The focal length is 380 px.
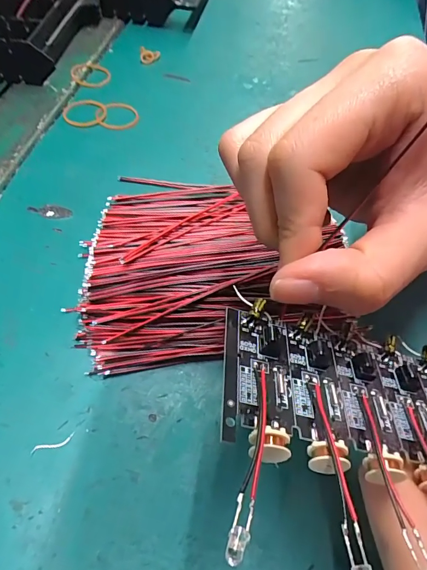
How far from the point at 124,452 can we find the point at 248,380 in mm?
89

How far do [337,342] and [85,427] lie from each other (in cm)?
11.4

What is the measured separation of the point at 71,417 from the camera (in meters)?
0.17

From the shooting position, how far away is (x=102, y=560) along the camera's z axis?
141mm

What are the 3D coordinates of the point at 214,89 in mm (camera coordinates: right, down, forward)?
(1, -166, 324)

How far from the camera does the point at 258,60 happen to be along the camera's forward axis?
1.172ft

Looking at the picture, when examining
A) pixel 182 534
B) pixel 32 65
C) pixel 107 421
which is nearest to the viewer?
pixel 182 534

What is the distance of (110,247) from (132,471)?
106 mm

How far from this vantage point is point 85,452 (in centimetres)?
16.1

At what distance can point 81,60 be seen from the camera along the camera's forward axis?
0.33 metres

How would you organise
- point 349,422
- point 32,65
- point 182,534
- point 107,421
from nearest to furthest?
1. point 349,422
2. point 182,534
3. point 107,421
4. point 32,65

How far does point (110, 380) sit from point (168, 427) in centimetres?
3.5

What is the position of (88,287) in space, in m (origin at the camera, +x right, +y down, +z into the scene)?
(-0.061, 0.001, 0.187)

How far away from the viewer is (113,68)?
1.080 ft

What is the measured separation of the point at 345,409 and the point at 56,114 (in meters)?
0.29

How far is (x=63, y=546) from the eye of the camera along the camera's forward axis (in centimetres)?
14.2

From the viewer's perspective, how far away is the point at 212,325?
18.7 centimetres

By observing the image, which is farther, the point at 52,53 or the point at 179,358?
the point at 52,53

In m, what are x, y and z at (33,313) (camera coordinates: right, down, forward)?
(-0.092, 0.014, 0.196)

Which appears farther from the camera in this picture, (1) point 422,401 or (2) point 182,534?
(2) point 182,534

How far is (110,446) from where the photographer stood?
0.16 m

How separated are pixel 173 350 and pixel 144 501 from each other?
0.06 meters
